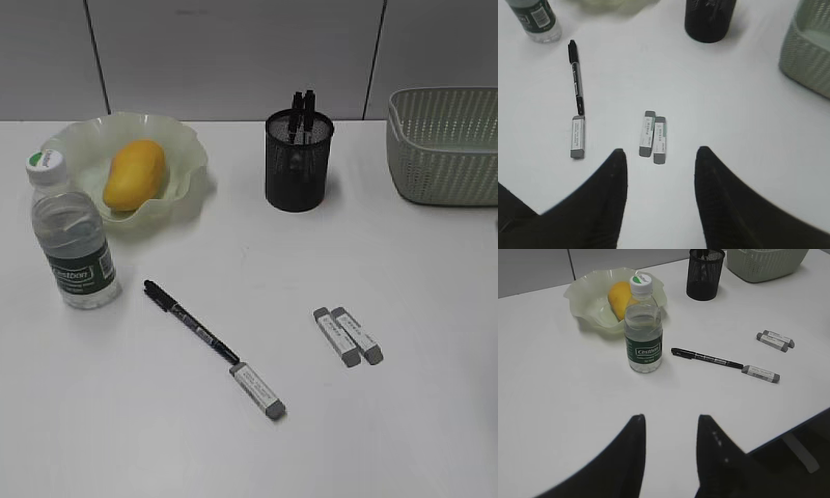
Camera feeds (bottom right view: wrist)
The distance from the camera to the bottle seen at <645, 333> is 40 cm.
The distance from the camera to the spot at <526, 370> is 46 cm.
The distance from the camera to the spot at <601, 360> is 49 cm.
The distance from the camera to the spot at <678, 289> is 66 cm.
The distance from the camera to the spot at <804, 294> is 65 cm.
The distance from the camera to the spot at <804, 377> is 47 cm.
